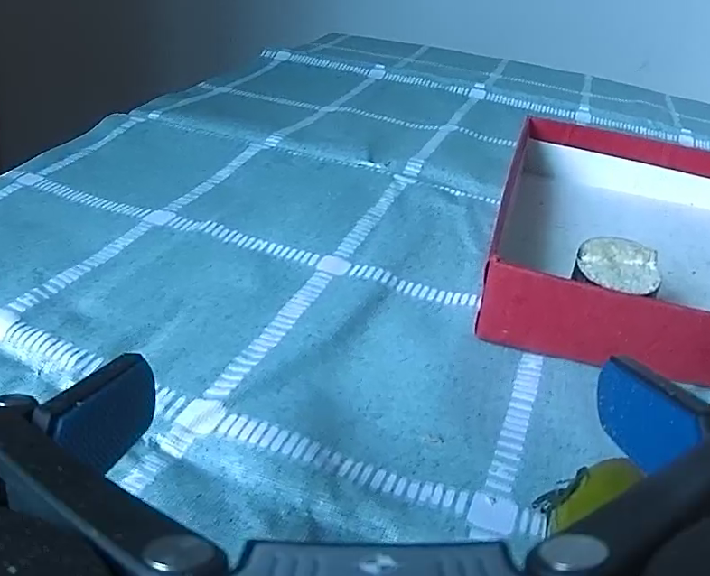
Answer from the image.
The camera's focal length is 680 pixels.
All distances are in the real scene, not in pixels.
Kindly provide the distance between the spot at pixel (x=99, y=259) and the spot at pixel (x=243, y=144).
I'd say 15.0 centimetres.
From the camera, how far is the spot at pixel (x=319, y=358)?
Depth: 23.4 centimetres.
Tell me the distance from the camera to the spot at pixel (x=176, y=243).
Looks like 29.3 centimetres.
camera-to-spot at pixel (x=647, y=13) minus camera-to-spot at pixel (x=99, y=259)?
I'd say 52.5 centimetres.
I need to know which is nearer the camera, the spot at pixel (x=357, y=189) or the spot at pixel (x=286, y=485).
The spot at pixel (x=286, y=485) is closer to the camera.
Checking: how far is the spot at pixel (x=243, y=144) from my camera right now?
Roughly 39.7 centimetres from the viewpoint.
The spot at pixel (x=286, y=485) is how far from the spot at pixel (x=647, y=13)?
Looks like 85.3 centimetres.
